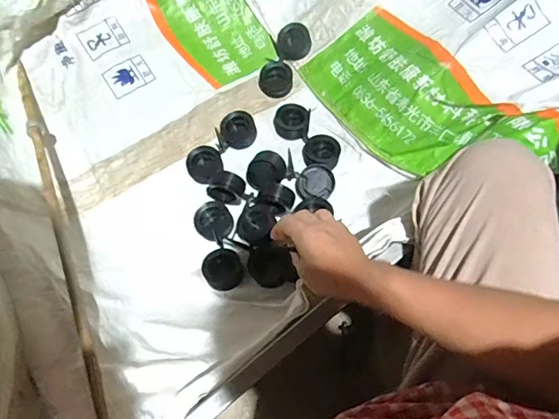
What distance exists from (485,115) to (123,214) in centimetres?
57.5

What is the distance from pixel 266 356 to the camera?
52.7 centimetres

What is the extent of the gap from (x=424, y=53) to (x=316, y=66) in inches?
7.45

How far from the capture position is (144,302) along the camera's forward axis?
687 mm

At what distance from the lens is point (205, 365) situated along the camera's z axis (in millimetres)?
575

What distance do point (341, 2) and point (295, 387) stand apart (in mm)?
676

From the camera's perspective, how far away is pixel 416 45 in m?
0.761

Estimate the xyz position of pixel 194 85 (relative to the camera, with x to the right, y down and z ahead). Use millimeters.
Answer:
(-155, -226, 839)

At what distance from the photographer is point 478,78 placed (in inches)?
27.42

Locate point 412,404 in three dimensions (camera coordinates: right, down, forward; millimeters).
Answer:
(120, 176, 417)

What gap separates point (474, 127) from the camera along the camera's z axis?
2.178ft

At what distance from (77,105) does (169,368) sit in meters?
0.520

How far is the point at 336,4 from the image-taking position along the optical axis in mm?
840

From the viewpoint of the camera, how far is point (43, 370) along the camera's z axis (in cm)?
52.4

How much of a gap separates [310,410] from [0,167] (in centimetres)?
61.7

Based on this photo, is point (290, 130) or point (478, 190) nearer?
point (478, 190)

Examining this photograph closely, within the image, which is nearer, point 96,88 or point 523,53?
point 523,53

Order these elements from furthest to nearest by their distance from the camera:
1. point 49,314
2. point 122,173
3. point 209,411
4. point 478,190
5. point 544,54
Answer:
point 122,173 → point 544,54 → point 49,314 → point 209,411 → point 478,190

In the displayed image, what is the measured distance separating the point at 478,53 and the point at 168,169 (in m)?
0.531

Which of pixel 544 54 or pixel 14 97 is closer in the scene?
pixel 544 54

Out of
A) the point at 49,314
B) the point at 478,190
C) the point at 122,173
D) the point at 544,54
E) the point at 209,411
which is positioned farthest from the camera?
the point at 122,173

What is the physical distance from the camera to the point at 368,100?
77.4 cm

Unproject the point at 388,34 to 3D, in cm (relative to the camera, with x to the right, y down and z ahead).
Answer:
(18.9, -30.4, 80.1)
